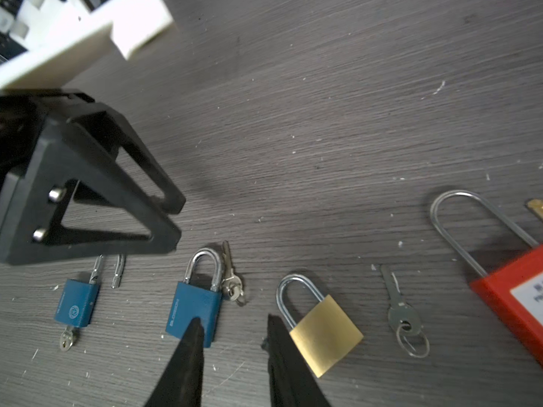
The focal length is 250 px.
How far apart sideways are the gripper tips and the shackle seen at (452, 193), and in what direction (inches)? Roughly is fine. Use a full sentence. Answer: The horizontal offset in the image from the tool tip to the shackle seen at (452, 193) is 5 inches right.
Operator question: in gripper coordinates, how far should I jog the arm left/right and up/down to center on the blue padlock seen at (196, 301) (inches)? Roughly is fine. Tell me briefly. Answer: The gripper should go 1 inch left and 3 inches down.
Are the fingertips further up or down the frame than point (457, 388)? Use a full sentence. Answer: In the frame, the fingertips appear further up.
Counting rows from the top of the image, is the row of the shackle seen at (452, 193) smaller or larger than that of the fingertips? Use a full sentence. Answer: The row number is smaller for the shackle seen at (452, 193).
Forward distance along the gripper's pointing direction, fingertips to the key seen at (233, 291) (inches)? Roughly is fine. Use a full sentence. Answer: Counting only the direction the gripper points, the key seen at (233, 291) is ahead of the jaw tips by 3 inches.
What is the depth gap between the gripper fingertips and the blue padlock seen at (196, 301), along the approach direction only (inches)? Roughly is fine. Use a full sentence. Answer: To be level with the blue padlock seen at (196, 301), the gripper must still advance 3 inches.
